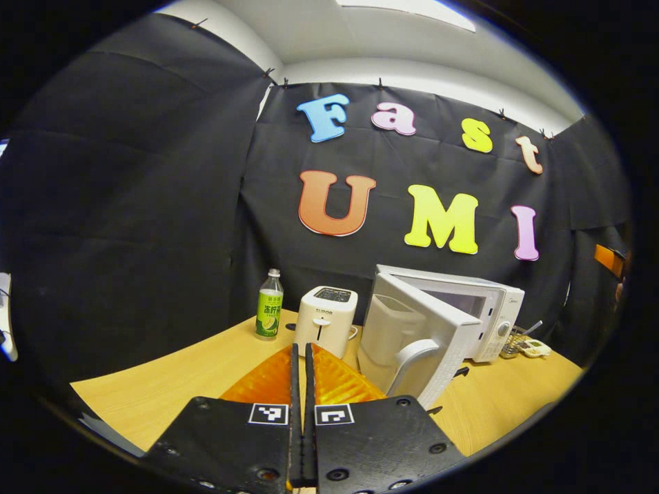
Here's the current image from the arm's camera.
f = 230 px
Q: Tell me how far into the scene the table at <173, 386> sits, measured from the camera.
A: Approximately 21.5 centimetres.
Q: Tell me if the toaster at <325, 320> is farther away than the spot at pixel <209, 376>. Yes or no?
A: yes
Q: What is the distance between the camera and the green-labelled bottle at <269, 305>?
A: Roughly 48.6 centimetres.
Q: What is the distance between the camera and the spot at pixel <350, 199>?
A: The depth is 90.4 centimetres.
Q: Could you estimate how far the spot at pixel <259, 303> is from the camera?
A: Roughly 49.5 centimetres from the viewpoint.
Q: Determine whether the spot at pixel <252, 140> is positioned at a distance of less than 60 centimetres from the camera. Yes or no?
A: no
